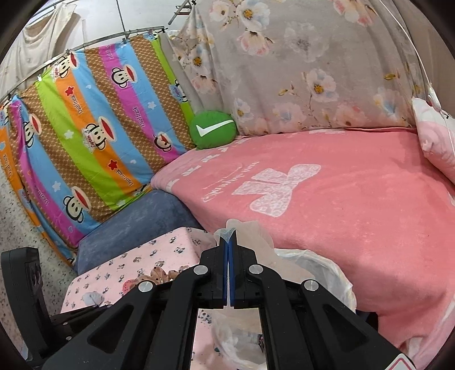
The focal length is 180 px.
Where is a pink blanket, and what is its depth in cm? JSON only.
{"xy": [362, 199], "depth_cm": 33.3}
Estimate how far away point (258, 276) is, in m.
0.075
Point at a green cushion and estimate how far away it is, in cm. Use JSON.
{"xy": [212, 129], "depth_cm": 125.1}
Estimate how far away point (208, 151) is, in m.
1.199
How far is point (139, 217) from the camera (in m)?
0.861
